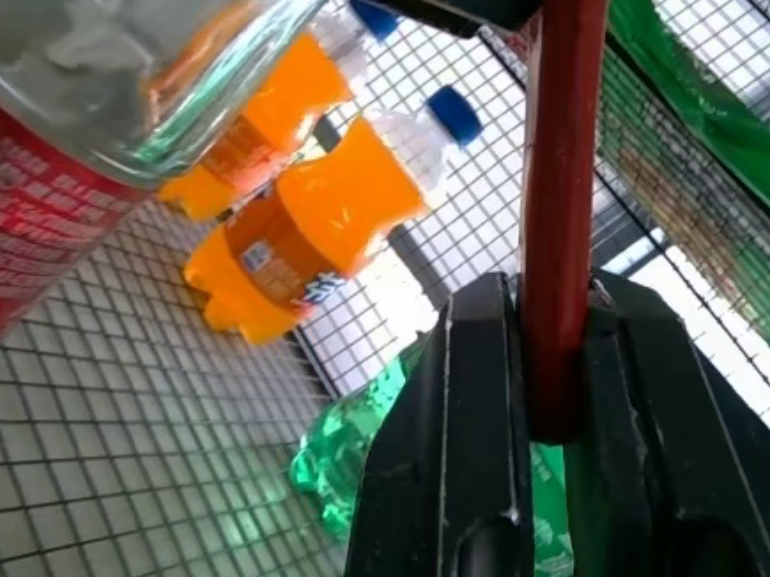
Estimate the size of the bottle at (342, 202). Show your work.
Actual size ≈ 16.1 cm
Endpoints: (206, 318), (464, 100)
Apparent size = √((464 − 206)² + (318 − 100)²) = 338 px
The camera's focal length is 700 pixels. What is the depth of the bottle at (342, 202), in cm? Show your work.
Depth = focal length × actual size ÷ apparent size = 700 × 16.1 ÷ 338 = 33.3 cm
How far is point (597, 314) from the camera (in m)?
0.08
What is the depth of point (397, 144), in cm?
33.6
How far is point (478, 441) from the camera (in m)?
0.06
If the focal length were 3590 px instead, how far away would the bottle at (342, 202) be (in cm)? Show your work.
Depth = focal length × actual size ÷ apparent size = 3590 × 16.1 ÷ 338 = 171.0 cm
